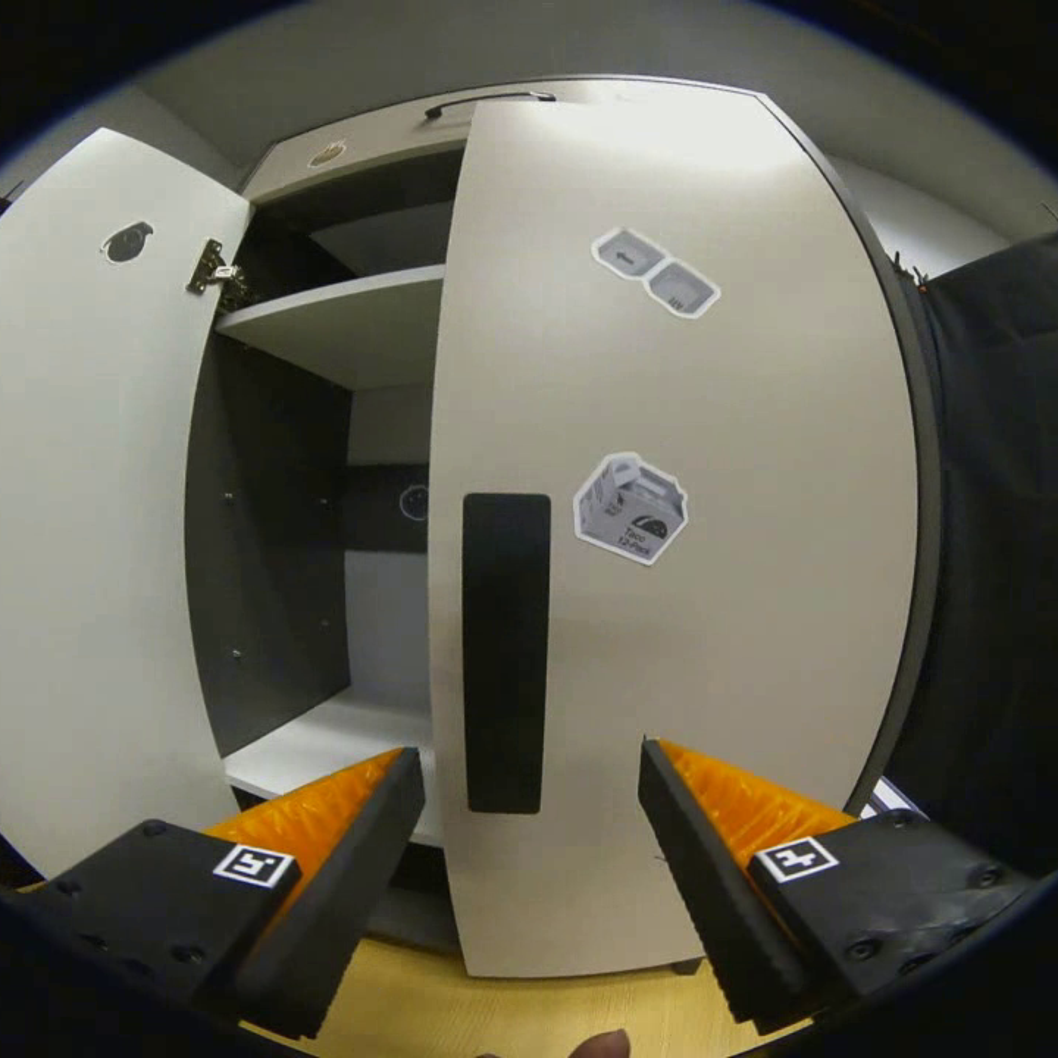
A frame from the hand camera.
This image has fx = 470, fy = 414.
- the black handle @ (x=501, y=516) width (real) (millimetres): 30
